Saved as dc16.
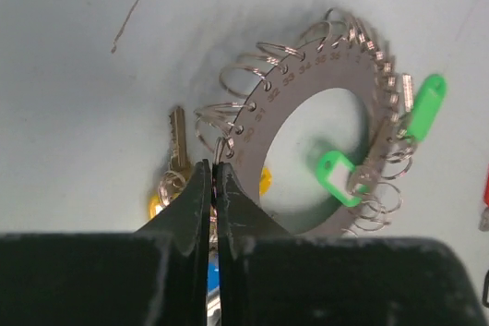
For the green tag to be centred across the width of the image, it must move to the left.
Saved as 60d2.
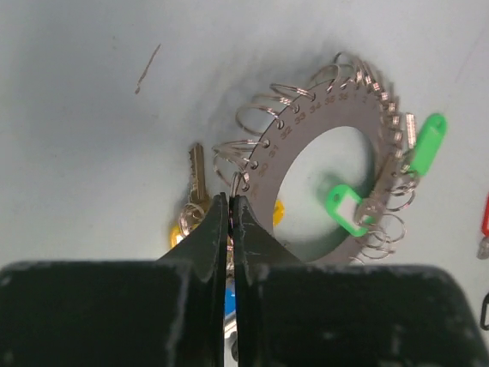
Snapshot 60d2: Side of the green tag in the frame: right.
